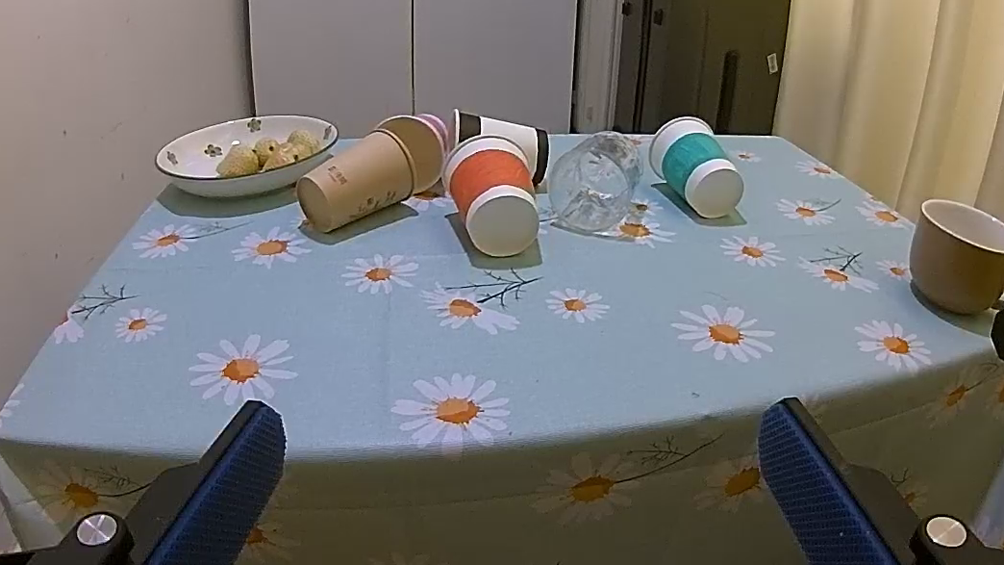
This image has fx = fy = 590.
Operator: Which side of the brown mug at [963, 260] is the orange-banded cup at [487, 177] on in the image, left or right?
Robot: left
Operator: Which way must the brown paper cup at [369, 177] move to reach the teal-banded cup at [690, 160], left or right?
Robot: right
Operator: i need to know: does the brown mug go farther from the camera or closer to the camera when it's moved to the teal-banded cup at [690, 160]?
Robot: farther
